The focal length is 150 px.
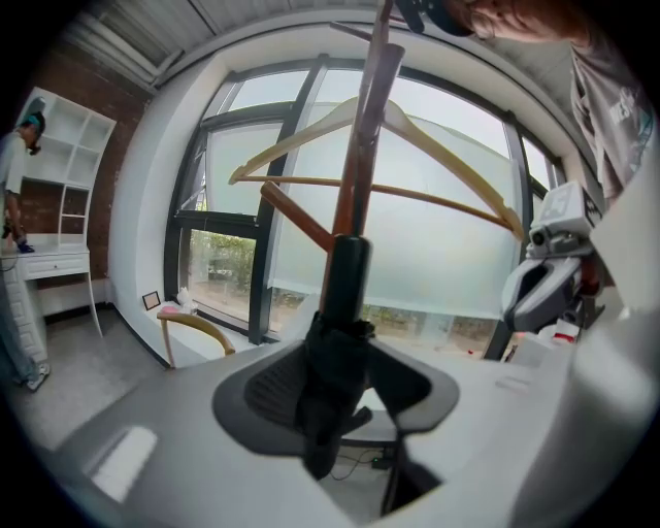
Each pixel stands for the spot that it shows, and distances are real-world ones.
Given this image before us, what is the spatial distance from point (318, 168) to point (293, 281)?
2.271 ft

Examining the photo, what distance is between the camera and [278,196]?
0.143m

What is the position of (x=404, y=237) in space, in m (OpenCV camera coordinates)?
(0.403, -0.145, 0.822)

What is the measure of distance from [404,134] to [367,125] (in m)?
0.052

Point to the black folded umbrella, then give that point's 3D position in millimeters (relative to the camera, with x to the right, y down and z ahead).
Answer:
(347, 278), at (9, 9, 93)

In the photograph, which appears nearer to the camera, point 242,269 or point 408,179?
point 408,179

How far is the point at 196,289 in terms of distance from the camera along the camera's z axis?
113.7 cm

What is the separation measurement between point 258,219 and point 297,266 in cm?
34.7

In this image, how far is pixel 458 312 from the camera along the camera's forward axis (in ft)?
2.655

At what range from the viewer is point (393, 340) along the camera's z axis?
920 mm

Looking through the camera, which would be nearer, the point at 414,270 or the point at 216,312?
the point at 414,270

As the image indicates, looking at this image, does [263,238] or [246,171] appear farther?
[263,238]

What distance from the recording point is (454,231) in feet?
2.575

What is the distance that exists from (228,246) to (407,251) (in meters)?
1.226

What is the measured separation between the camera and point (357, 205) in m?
0.147

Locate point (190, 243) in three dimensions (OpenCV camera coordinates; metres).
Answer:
(-1.275, -0.176, 1.101)

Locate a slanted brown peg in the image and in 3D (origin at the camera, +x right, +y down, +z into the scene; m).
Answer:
(293,216), at (-0.039, -0.047, 0.146)

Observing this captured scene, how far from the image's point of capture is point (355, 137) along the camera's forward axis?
145 millimetres

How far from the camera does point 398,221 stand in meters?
0.819
